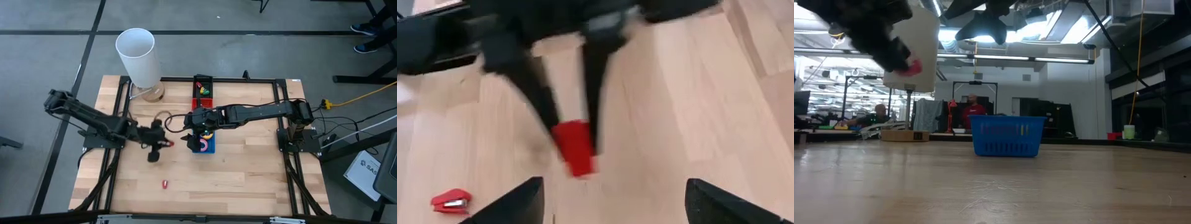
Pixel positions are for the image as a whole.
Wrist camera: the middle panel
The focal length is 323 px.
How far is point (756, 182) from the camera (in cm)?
29.9
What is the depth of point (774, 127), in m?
0.320
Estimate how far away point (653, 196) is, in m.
0.314
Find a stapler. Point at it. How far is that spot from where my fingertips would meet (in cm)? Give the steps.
Where the fingertips would meet: at (618, 193), depth: about 10.9 cm
Stapler: at (451, 199), depth: about 34.2 cm
Ahead = object depth - fingertip depth = 34.2 - 10.9 = 23.3 cm
Right of the fingertips: about -15.6 cm
Down from the fingertips: about 4.7 cm
Total distance = sqrt(ahead^2 + right^2 + down^2) = sqrt(23.3^2 + (-15.6)^2 + 4.7^2) = 28.4 cm
